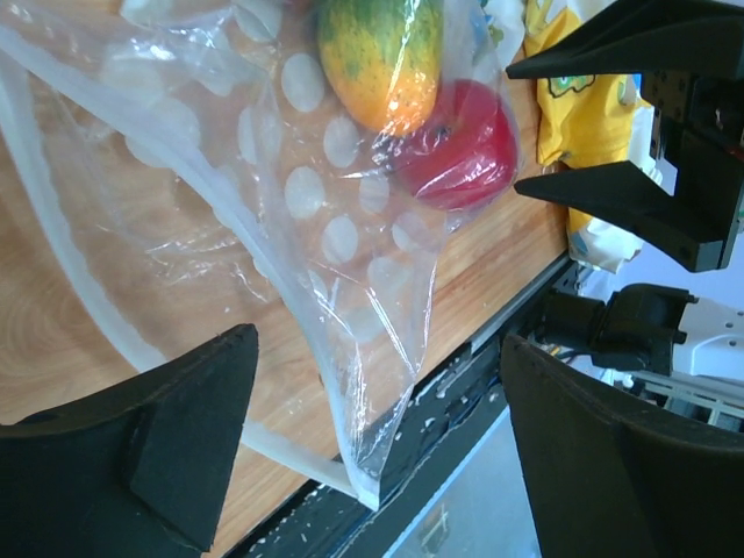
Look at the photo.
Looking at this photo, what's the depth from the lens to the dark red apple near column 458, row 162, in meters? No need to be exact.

0.26 meters

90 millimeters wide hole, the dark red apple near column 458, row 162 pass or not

yes

